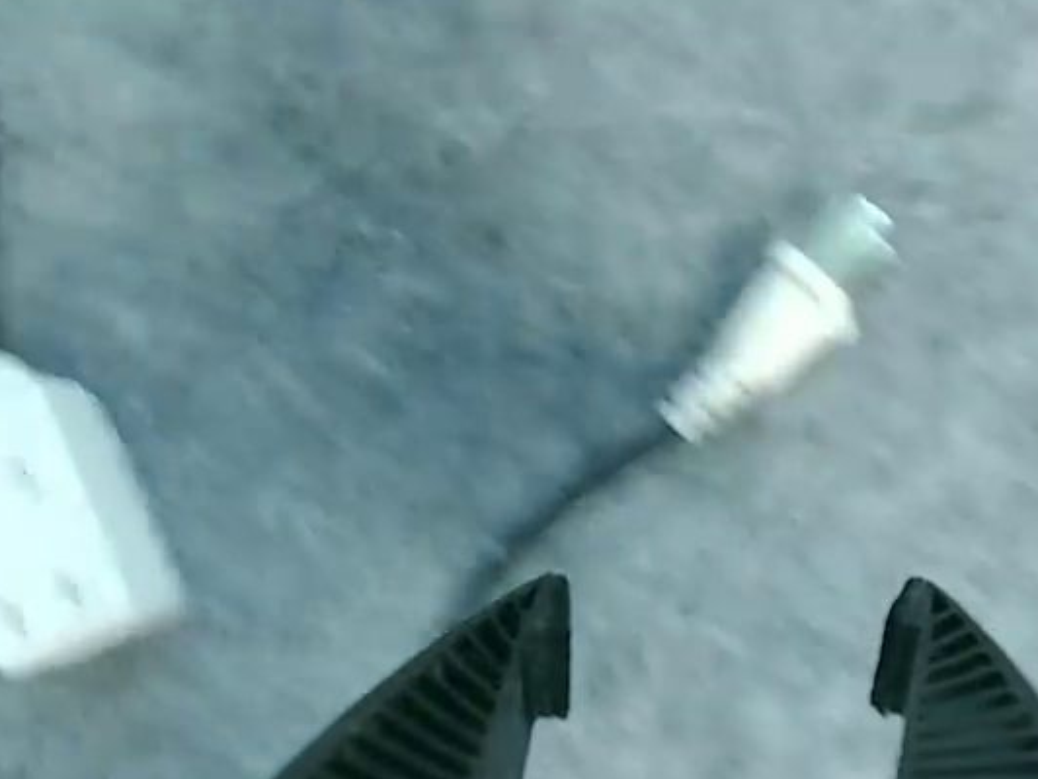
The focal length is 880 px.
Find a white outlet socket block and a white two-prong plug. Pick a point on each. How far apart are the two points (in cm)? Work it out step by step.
White outlet socket block: at (61, 512), depth ≈ 16.7 cm
White two-prong plug: at (783, 327), depth ≈ 16.6 cm
Gap in the image plane ≈ 14.1 cm
Depth gap = 16.7 - 16.6 = 0.1 cm
Straight-line distance = √(gap in the image plane² + depth gap²) = √(14.1² + 0.1²) = 14.1 cm
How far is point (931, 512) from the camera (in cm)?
17.4
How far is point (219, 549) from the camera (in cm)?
17.8
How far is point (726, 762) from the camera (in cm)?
17.3
